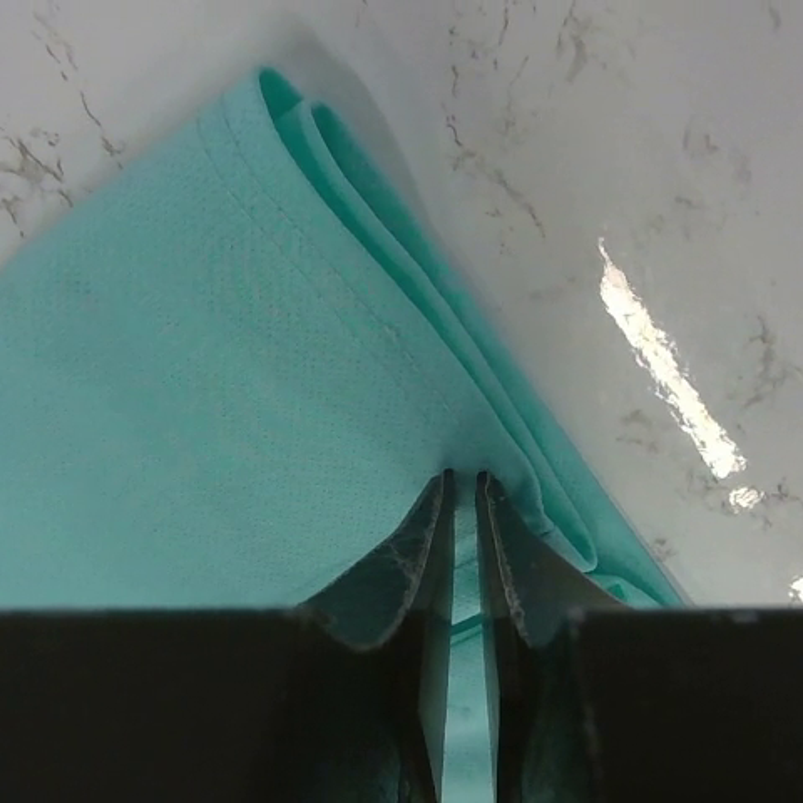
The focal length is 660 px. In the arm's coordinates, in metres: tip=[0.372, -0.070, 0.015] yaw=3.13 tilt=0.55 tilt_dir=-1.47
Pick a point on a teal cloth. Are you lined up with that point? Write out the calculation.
Teal cloth: pixel (213, 383)
Where the gripper would land: (464, 491)
Error right in the picture ≈ -0.061 m
Error up in the picture ≈ 0.021 m
Picture right, in the arm's axes = (cos(yaw), sin(yaw)) = (cos(3.13), sin(3.13)) = (-1.000, 0.012)
Picture up, in the arm's axes = (-sin(yaw), cos(yaw)) = (-0.012, -1.000)
Move = error right × picture right + error up × picture up = -0.061 × (-1.000, 0.012) + 0.021 × (-0.012, -1.000) = (0.061, -0.022) m
Goal = tip + move = (0.372, -0.070) + (0.061, -0.022) = (0.433, -0.092) m
Length of the move = √(0.061² + (-0.022)²) = 0.065 m
Lined up (within 0.02 m)? 0.065 ≥ 0.02, so no
